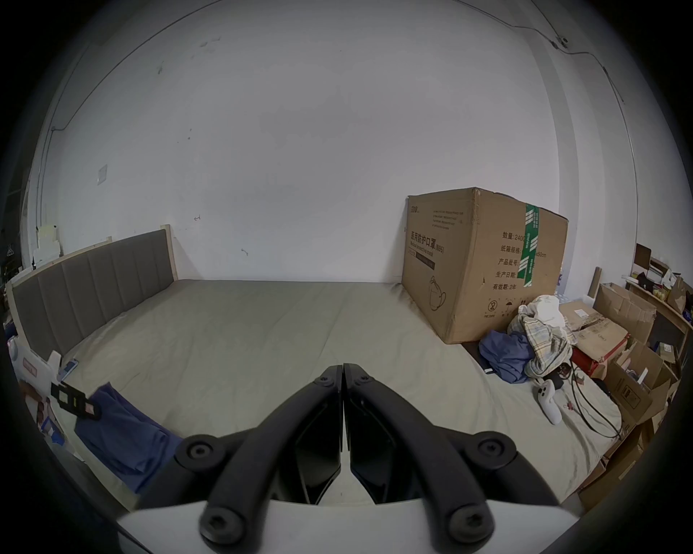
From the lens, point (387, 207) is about 41.6 inches away.
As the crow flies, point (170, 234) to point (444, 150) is 71.1 inches.
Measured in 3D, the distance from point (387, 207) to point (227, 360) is 39.7 inches.
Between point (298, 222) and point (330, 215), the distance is 6.9 inches.
